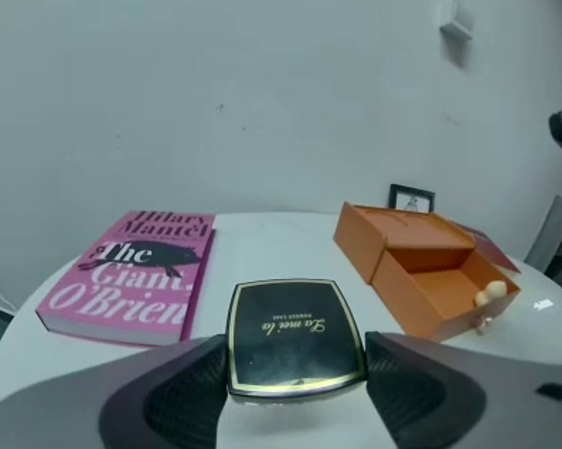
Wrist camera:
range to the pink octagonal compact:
No pink octagonal compact in this image.
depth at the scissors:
Not found.
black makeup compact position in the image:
column 293, row 334
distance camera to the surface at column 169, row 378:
47 mm.
